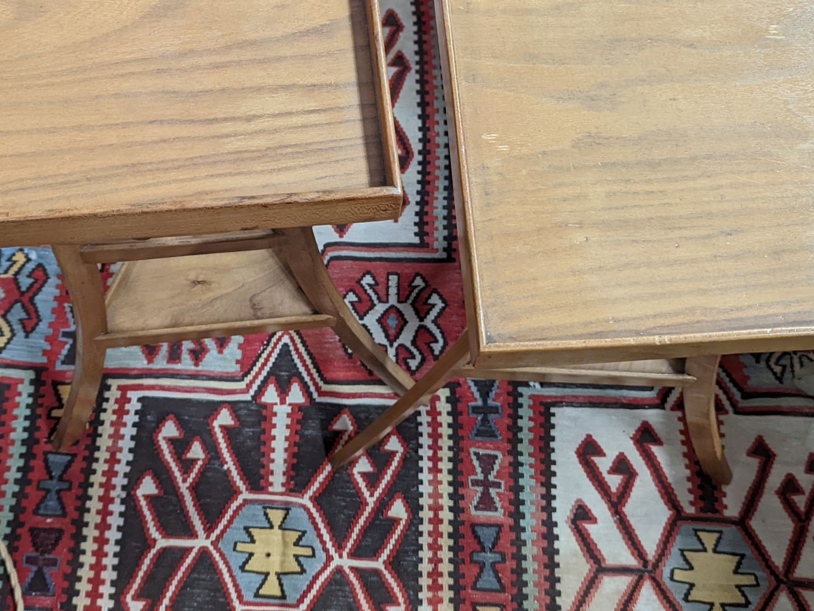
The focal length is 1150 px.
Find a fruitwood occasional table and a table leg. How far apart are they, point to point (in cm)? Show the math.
Fruitwood occasional table: at (717, 129), depth ≈ 83.3 cm
Table leg: at (83, 342), depth ≈ 108.6 cm
Difference across the image ≈ 55.7 cm
Depth difference = 108.6 - 83.3 = 25.3 cm
Total distance = √(difference across the image² + depth difference²) = √(55.7² + 25.3²) = 61.2 cm
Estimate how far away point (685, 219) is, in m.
0.805
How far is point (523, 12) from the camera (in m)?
0.862
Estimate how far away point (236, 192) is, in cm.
76.6
